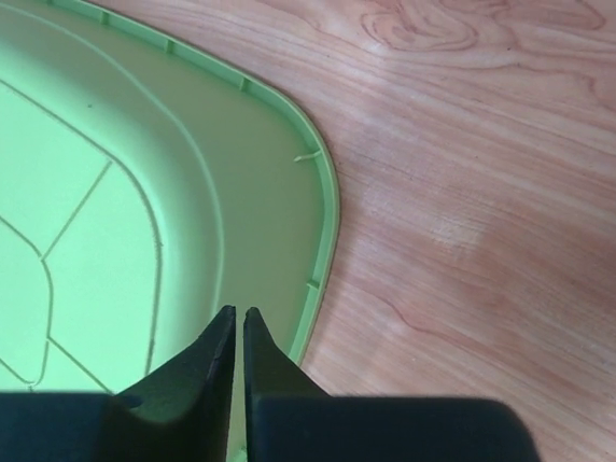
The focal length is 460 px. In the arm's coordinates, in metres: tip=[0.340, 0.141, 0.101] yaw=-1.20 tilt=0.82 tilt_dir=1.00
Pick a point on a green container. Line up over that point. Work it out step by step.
Green container: pixel (93, 196)
Spot straight below the gripper: (341, 263)
Gap right in the image ≈ -0.073 m
Gap up in the image ≈ 0.034 m
Image right, in the arm's axes = (cos(yaw), sin(yaw)) = (cos(-1.20), sin(-1.20)) = (0.362, -0.932)
Image up, in the arm's axes = (-sin(yaw), cos(yaw)) = (0.932, 0.362)
Move = gap right · image right + gap up · image up = -0.073 · (0.362, -0.932) + 0.034 · (0.932, 0.362) = (0.005, 0.080) m
Goal = tip + move = (0.340, 0.141) + (0.005, 0.080) = (0.345, 0.221) m
Length of the move = √(0.005² + 0.080²) = 0.080 m
Lined up already (within 0.02 m)? 0.080 ≥ 0.02, so no
